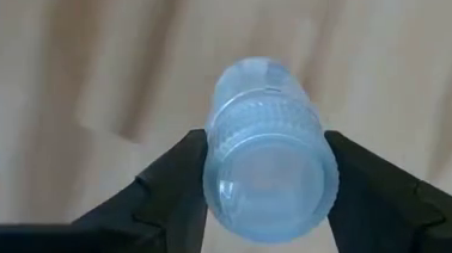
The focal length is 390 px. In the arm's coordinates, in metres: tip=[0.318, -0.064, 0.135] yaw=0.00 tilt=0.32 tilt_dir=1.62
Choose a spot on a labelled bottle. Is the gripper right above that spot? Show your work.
Labelled bottle: pixel (272, 177)
Where the gripper would land: (271, 150)
Gap right in the image ≈ -0.002 m
Gap up in the image ≈ -0.002 m
Image right, in the arm's axes = (cos(yaw), sin(yaw)) = (cos(0.00), sin(0.00)) = (1.000, 0.000)
Image up, in the arm's axes = (-sin(yaw), cos(yaw)) = (0.000, 1.000)
Move = gap right × image right + gap up × image up = -0.002 × (1.000, 0.000) + (-0.002) × (0.000, 1.000) = (-0.002, -0.002) m
Goal = tip + move = (0.318, -0.064) + (-0.002, -0.002) = (0.316, -0.066) m
Length of the move = √((-0.002)² + (-0.002)²) = 0.003 m
Lined up (within 0.02 m)? 0.003 < 0.02, so yes
